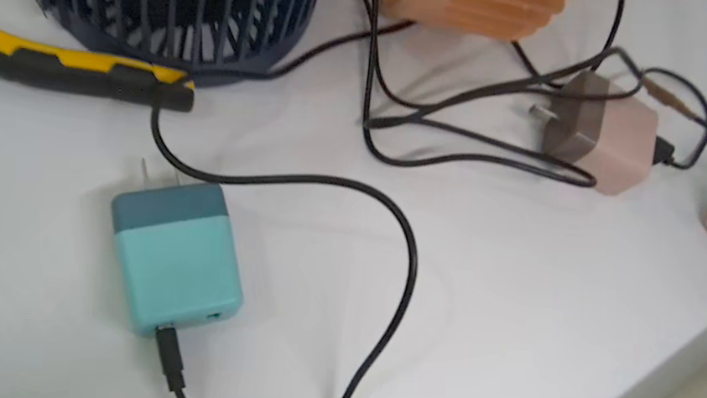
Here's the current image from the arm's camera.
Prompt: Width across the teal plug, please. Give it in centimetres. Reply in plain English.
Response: The real-world width of the teal plug is close to 3.9 cm.

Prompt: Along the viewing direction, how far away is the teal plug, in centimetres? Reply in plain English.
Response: The estimated depth of the teal plug from the camera is 20.2 cm.

